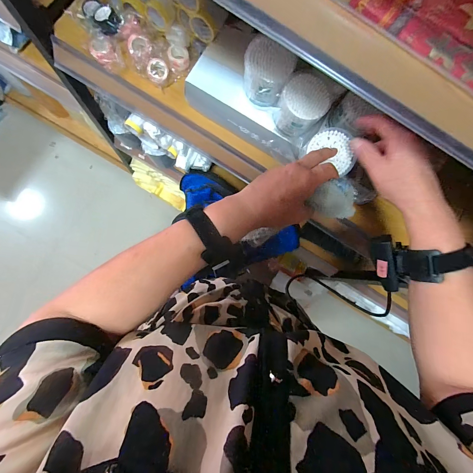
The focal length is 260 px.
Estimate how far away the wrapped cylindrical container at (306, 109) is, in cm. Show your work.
Endpoints: (322, 79), (281, 134)
True span ~ 10.4 cm
Apparent span = sqrt((322 - 281)**2 + (134 - 79)**2) = 69 px
Distance from the camera = focal length * true span / apparent span = 260 * 10.4 / 69 = 39.2 cm
